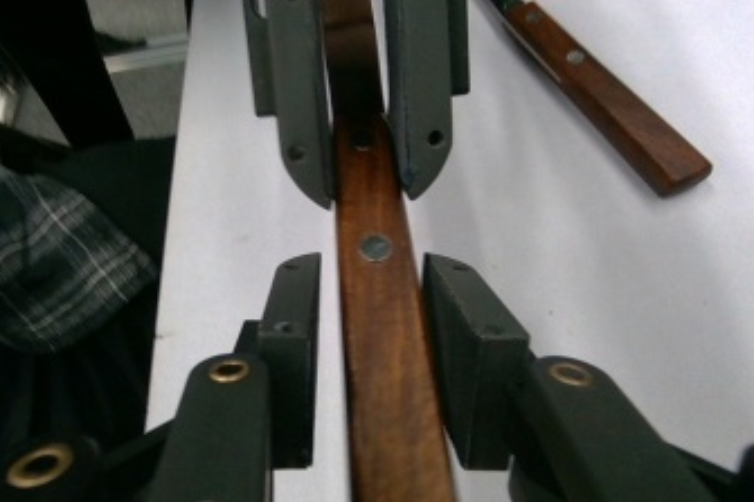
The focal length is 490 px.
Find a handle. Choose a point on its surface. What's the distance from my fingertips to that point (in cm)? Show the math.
Where the fingertips would meet: pixel (360, 285), depth: about 11.2 cm
Handle: pixel (653, 149), depth: about 16.1 cm
Forward = object depth - fingertip depth = 16.1 - 11.2 = 4.9 cm
Right of the fingertips: about 10.1 cm
Down from the fingertips: about -4.2 cm
Distance = sqrt(forward^2 + right^2 + down^2) = sqrt(4.9^2 + 10.1^2 + (-4.2)^2) = 12.0 cm
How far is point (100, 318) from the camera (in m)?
0.255
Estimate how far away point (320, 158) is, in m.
0.093
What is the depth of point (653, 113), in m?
0.167
